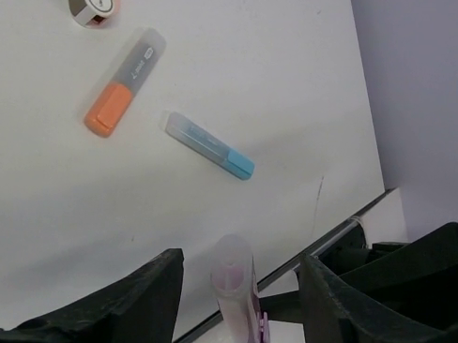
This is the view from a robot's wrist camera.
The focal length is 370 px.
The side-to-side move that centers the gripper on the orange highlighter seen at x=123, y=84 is 4 in left.
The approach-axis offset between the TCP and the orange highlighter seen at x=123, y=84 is 8 in.
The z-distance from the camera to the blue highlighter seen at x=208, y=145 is 15 in.
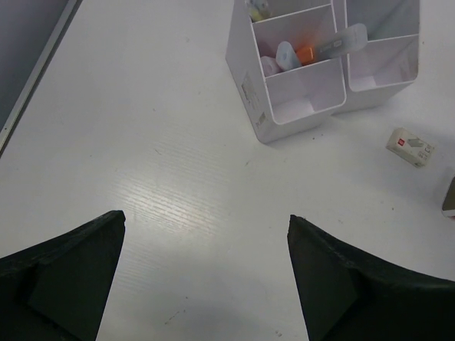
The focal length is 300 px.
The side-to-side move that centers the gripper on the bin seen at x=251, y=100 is 2 in right.
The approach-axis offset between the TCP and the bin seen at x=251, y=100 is 9 in.
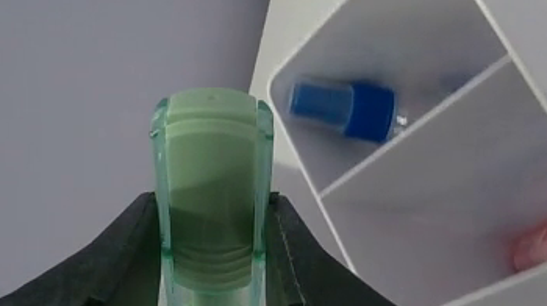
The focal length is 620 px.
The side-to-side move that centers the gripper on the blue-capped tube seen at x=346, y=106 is 2 in right.
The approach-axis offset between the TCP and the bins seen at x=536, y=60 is 2 in.
